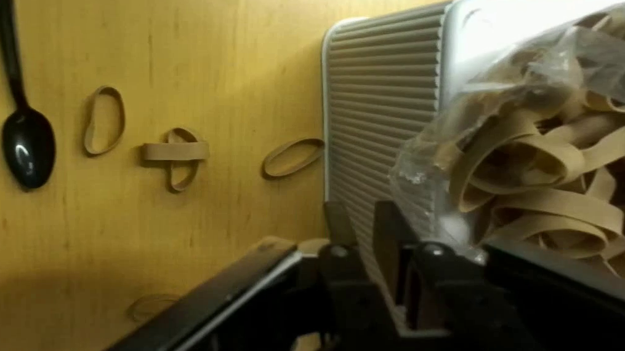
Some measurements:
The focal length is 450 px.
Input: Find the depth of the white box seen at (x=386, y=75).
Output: 0.287 metres
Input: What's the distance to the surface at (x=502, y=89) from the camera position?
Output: 0.216 metres
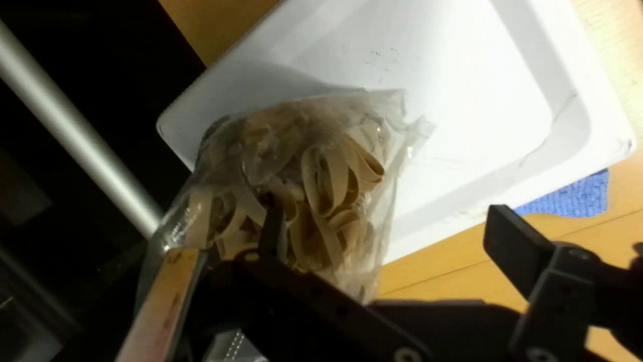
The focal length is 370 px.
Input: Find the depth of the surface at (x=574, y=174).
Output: 0.322 metres
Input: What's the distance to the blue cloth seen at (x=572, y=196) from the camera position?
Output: 0.475 metres
